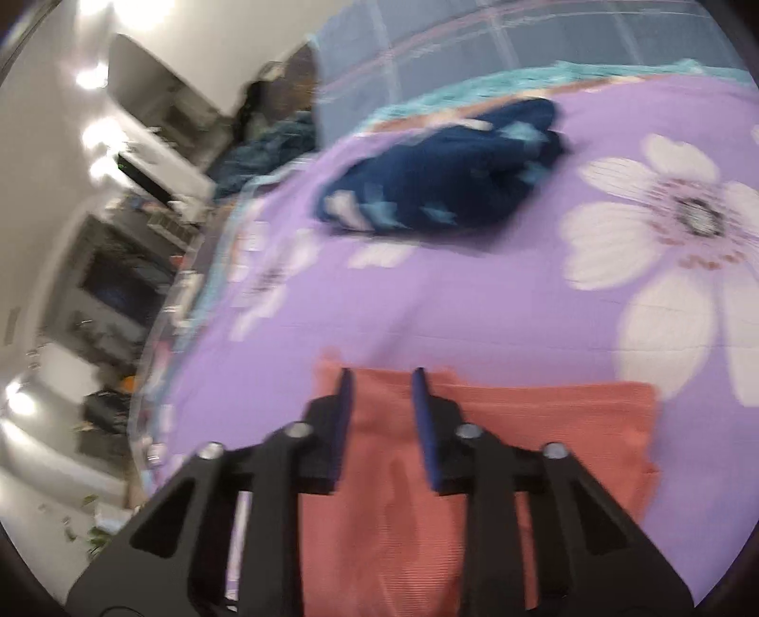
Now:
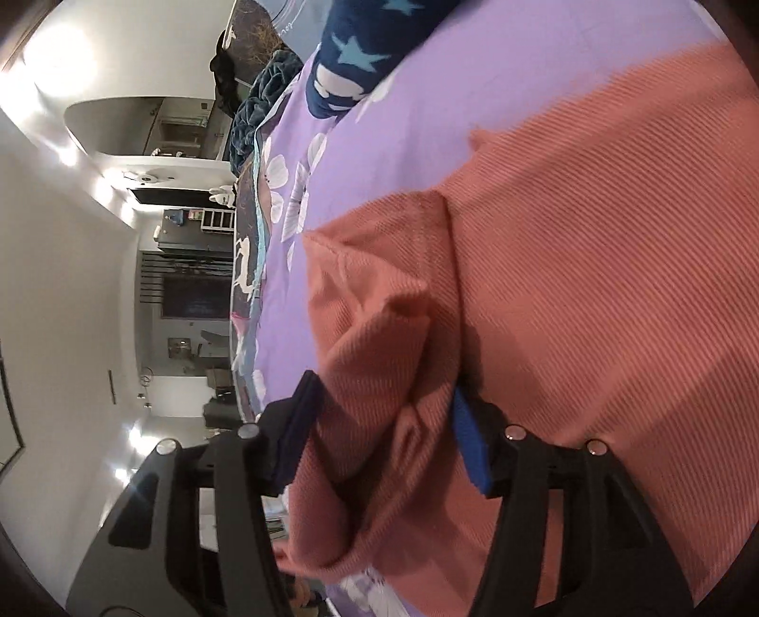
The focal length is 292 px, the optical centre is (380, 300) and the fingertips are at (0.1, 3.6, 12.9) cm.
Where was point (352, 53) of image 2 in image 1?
[382, 208]
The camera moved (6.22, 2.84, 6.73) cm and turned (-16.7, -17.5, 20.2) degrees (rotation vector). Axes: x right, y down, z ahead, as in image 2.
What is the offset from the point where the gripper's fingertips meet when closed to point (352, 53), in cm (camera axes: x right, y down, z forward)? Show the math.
In image 1: (382, 208)
Lens distortion: too large to triangulate
Depth by eye ≈ 18.5 cm
Right of the camera ≈ -2.5 cm
Down from the camera ≈ -21.6 cm
Offset = (right, down, depth) - fingertips = (-2.5, -21.6, 18.5) - (0.1, 3.6, 12.9) = (-2.6, -25.2, 5.6) cm
Would closing now pinch that exact spot? no
